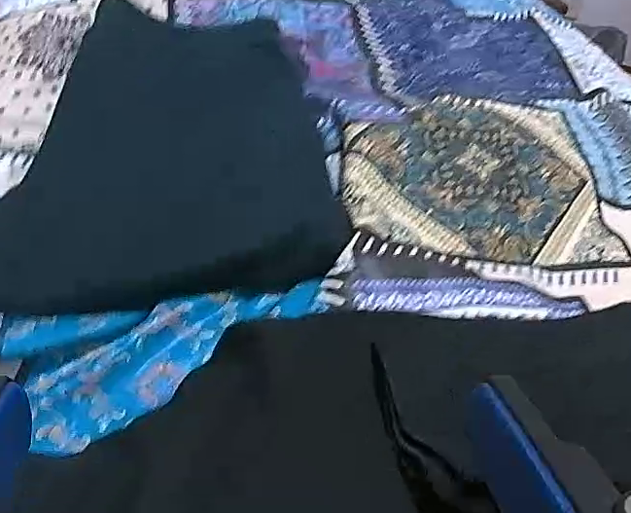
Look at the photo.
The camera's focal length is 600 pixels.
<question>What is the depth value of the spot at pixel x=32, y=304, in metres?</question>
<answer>~0.329 m</answer>
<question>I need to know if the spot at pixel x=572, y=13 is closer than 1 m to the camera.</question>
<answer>no</answer>
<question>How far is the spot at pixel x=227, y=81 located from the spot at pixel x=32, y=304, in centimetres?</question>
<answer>~25.2 cm</answer>
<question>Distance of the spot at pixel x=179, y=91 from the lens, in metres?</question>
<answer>~0.466 m</answer>
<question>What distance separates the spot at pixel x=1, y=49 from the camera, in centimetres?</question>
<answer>~48.8 cm</answer>
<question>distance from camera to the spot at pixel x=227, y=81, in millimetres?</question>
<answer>~481 mm</answer>
